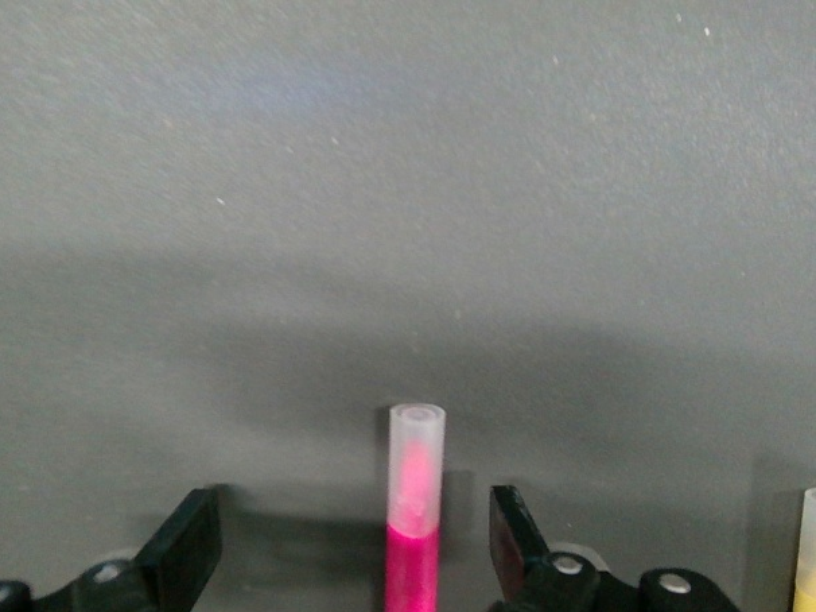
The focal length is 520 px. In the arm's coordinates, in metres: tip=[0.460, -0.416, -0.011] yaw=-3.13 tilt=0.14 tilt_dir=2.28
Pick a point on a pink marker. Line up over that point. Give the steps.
Pink marker: at (411, 581)
Where the gripper would land: (356, 526)
Error right in the picture ~ 0.015 m
Error up in the picture ~ -0.009 m
Picture right, in the arm's axes = (cos(yaw), sin(yaw)) = (cos(-3.13), sin(-3.13)) = (-1.000, -0.012)
Picture up, in the arm's axes = (-sin(yaw), cos(yaw)) = (0.012, -1.000)
Move = error right * picture right + error up * picture up = 0.015 * (-1.000, -0.012) + (-0.009) * (0.012, -1.000) = (-0.015, 0.009) m
New position = tip + move = (0.460, -0.416) + (-0.015, 0.009) = (0.445, -0.407) m
Length of the move = sqrt((-0.015)**2 + 0.009**2) = 0.017 m
Lined up before the move (within 0.02 m)? 0.017 < 0.02, so yes
